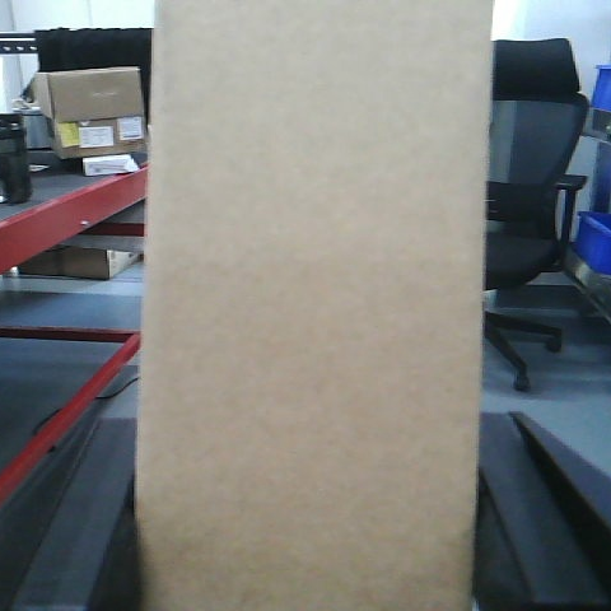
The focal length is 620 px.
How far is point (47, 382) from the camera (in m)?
2.348
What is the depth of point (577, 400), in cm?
217.7
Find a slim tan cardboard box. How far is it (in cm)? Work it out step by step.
Position in the image: (317, 320)
Edge pixels: (144, 299), (481, 310)
Size in the image = sqrt((481 - 144)^2 + (310 - 299)^2) = 337 px
True size: about 4.5 cm
Distance from the camera = focal length * true size / size in the image = 620 * 4.5 / 337 = 8.3 cm
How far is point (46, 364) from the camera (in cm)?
251.6
